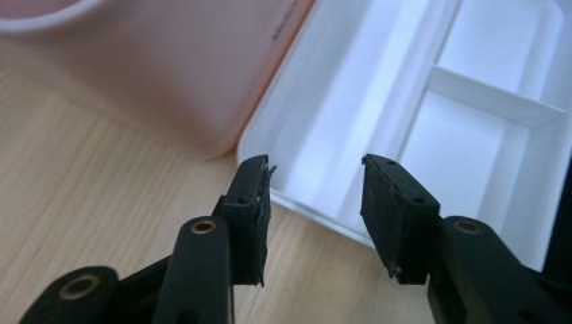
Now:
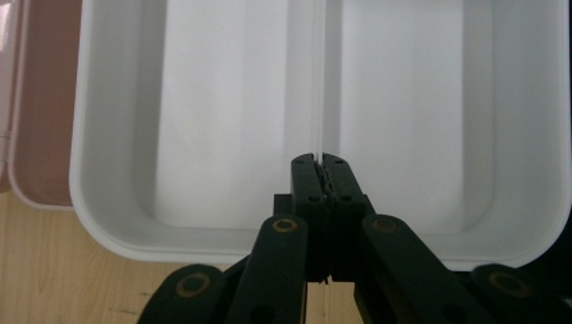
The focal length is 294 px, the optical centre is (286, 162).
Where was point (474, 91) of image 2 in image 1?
out of view
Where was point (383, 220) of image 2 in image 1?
on the gripper
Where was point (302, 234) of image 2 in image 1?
on the gripper
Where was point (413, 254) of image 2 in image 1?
on the gripper
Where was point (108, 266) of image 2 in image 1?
out of view
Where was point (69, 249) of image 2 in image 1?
out of view
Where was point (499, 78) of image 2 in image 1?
out of view
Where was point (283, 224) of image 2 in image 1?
on the gripper
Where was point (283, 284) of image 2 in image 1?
on the gripper
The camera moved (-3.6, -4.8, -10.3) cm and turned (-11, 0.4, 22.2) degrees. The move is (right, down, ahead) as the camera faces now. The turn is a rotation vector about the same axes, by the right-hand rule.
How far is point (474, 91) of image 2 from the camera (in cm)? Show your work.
In image 1: out of view, so can't triangulate
Estimated depth ~ 18.4 cm
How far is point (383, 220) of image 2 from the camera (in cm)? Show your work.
In image 1: it moves with the camera, so can't triangulate
Estimated depth ~ 7.5 cm
